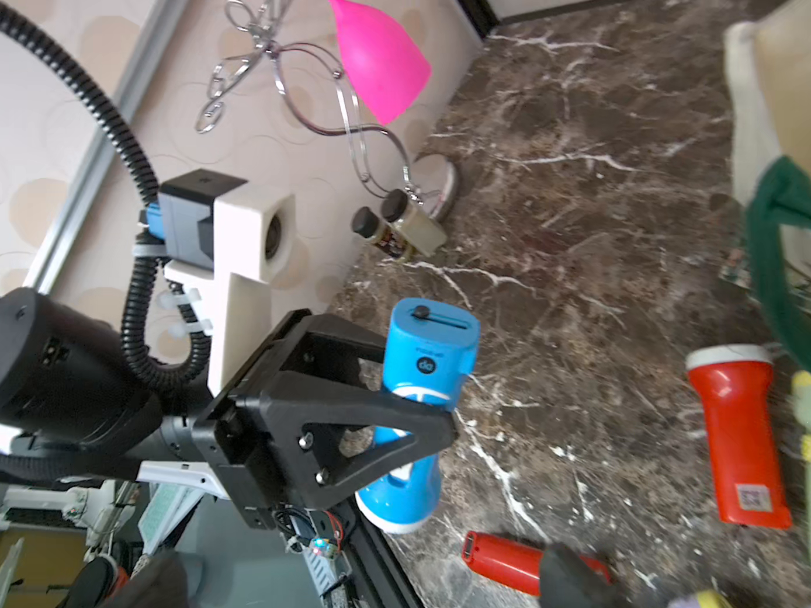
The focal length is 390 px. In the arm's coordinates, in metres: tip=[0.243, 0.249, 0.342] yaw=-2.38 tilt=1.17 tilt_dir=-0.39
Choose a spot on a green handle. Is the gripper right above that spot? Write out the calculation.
Green handle: at (786, 200)
Spot straight below the gripper: (669, 589)
Error right in the picture ≈ 0.119 m
Error up in the picture ≈ 0.117 m
Picture right, in the arm's axes = (cos(yaw), sin(yaw)) = (cos(-2.38), sin(-2.38)) = (-0.724, -0.690)
Picture up, in the arm's axes = (-sin(yaw), cos(yaw)) = (0.690, -0.724)
Move = error right × picture right + error up × picture up = 0.119 × (-0.724, -0.690) + 0.117 × (0.690, -0.724) = (-0.005, -0.167) m
Target = tip + move = (0.243, 0.249) + (-0.005, -0.167) = (0.238, 0.082) m
Distance to move = √((-0.005)² + (-0.167)²) = 0.167 m
Lined up (within 0.02 m)? 0.167 ≥ 0.02, so no
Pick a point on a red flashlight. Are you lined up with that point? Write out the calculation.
Red flashlight: at (728, 370)
Spot straight below the gripper: (669, 589)
Error right in the picture ≈ 0.087 m
Error up in the picture ≈ 0.129 m
Picture right, in the arm's axes = (cos(yaw), sin(yaw)) = (cos(-2.38), sin(-2.38)) = (-0.724, -0.690)
Picture up, in the arm's axes = (-sin(yaw), cos(yaw)) = (0.690, -0.724)
Move = error right × picture right + error up × picture up = 0.087 × (-0.724, -0.690) + 0.129 × (0.690, -0.724) = (0.026, -0.153) m
Target = tip + move = (0.243, 0.249) + (0.026, -0.153) = (0.269, 0.096) m
Distance to move = √(0.026² + (-0.153)²) = 0.155 m
Lined up (within 0.02 m)? 0.155 ≥ 0.02, so no
